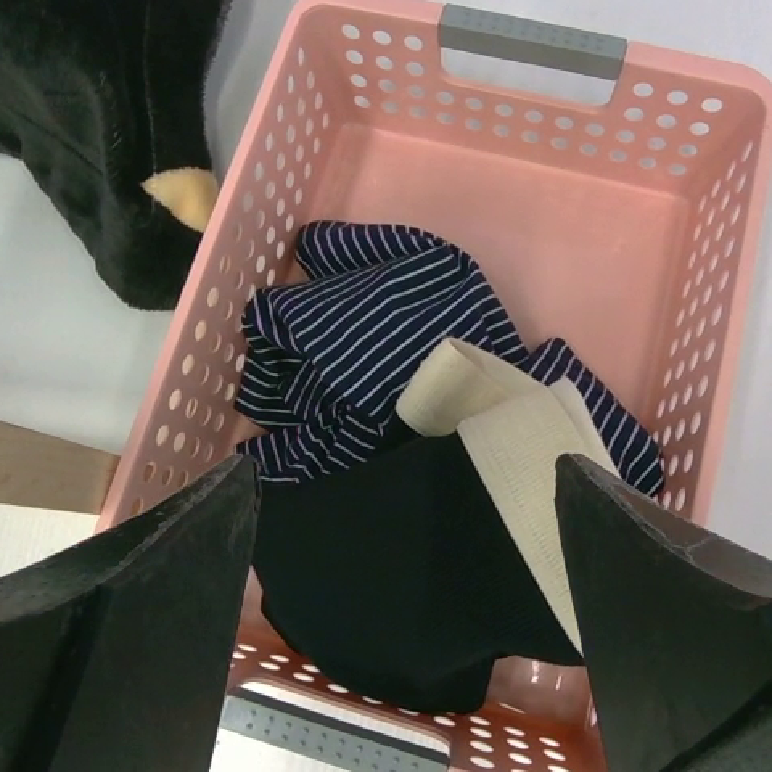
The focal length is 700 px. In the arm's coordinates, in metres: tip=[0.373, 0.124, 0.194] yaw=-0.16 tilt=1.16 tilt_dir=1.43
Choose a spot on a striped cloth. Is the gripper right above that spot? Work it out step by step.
Striped cloth: at (346, 330)
Spot straight below the gripper: (421, 509)
Gap right in the picture ≈ -0.031 m
Gap up in the picture ≈ 0.075 m
Picture right, in the arm's axes = (cos(yaw), sin(yaw)) = (cos(-0.16), sin(-0.16)) = (0.987, -0.159)
Picture up, in the arm's axes = (-sin(yaw), cos(yaw)) = (0.159, 0.987)
Move = gap right × picture right + gap up × picture up = -0.031 × (0.987, -0.159) + 0.075 × (0.159, 0.987) = (-0.019, 0.079) m
Goal = tip + move = (0.373, 0.124) + (-0.019, 0.079) = (0.354, 0.203) m
Distance to move = √((-0.019)² + 0.079²) = 0.081 m
Lined up (within 0.02 m)? 0.081 ≥ 0.02, so no
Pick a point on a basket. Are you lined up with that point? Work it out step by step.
Basket: at (597, 200)
Spot straight below the gripper: (421, 509)
Gap right in the picture ≈ 0.090 m
Gap up in the picture ≈ 0.166 m
Picture right, in the arm's axes = (cos(yaw), sin(yaw)) = (cos(-0.16), sin(-0.16)) = (0.987, -0.159)
Picture up, in the arm's axes = (-sin(yaw), cos(yaw)) = (0.159, 0.987)
Move = gap right × picture right + gap up × picture up = 0.090 × (0.987, -0.159) + 0.166 × (0.159, 0.987) = (0.115, 0.150) m
Goal = tip + move = (0.373, 0.124) + (0.115, 0.150) = (0.488, 0.274) m
Distance to move = √(0.115² + 0.150²) = 0.189 m
Lined up (within 0.02 m)? 0.189 ≥ 0.02, so no
